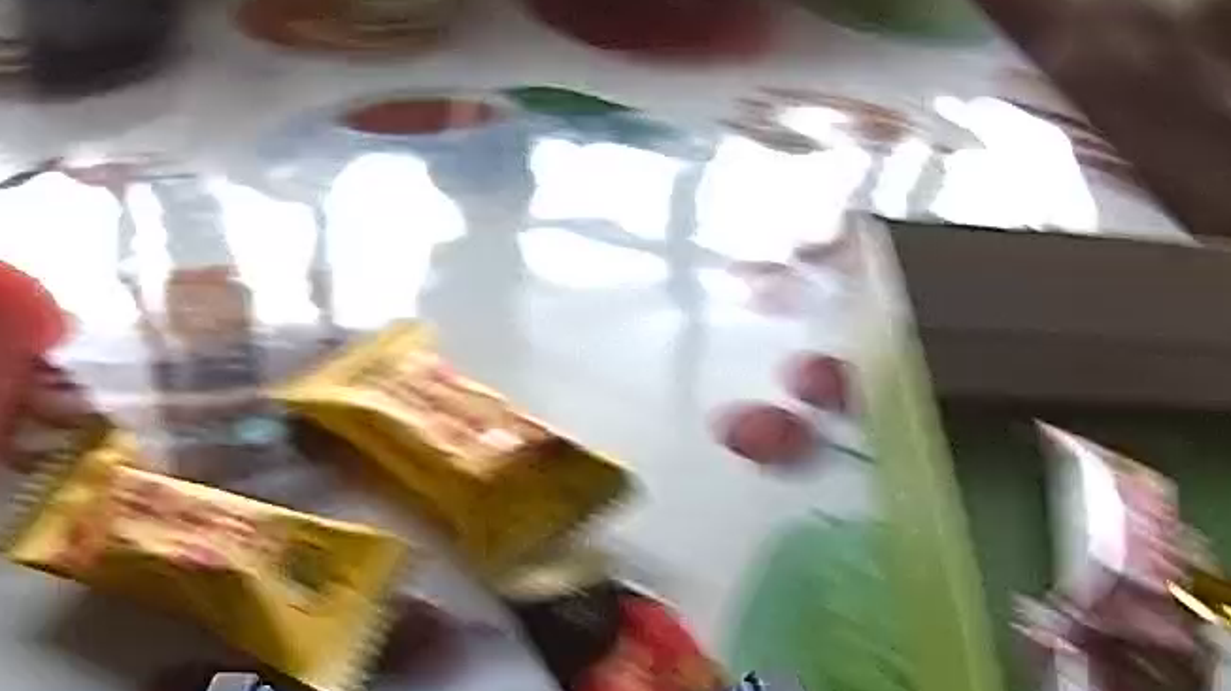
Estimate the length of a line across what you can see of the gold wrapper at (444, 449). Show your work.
Actual span ≈ 2.9 cm
Opposite edges: (406, 496), (493, 392)
Apparent span = √((493 - 406)² + (496 - 392)²) = 136 px
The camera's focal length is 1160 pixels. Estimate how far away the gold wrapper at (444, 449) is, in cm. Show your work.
Distance from the camera = focal length × actual span / apparent span = 1160 × 2.9 / 136 = 24.7 cm
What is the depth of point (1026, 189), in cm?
34.2
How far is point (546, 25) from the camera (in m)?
0.42
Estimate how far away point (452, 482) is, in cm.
23.2
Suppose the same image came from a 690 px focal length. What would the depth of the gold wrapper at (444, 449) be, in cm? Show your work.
Distance from the camera = focal length × actual span / apparent span = 690 × 2.9 / 136 = 14.7 cm
